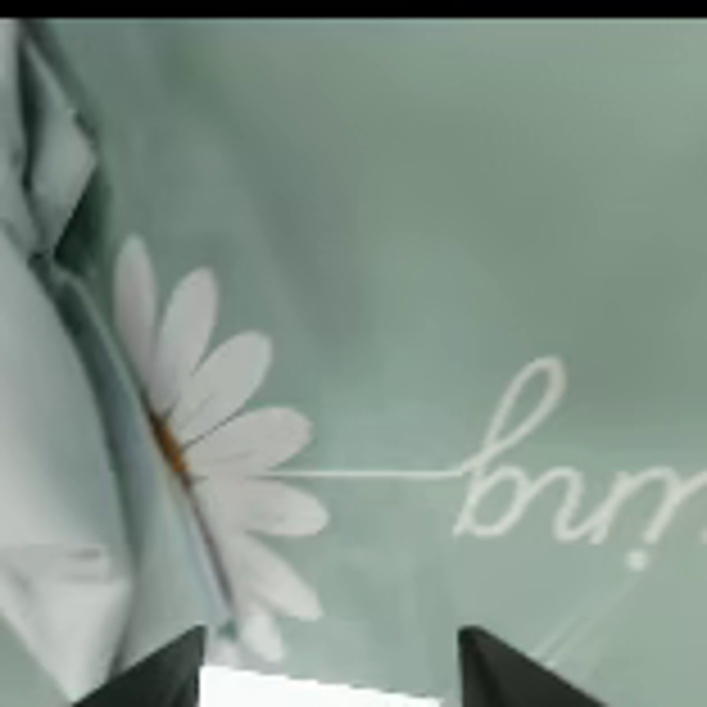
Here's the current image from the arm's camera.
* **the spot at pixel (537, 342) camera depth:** 20.7 cm
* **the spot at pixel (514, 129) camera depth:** 20.0 cm
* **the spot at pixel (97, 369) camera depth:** 26.5 cm
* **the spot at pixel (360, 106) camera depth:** 21.8 cm
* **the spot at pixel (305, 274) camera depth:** 23.5 cm
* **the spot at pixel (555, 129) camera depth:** 19.6 cm
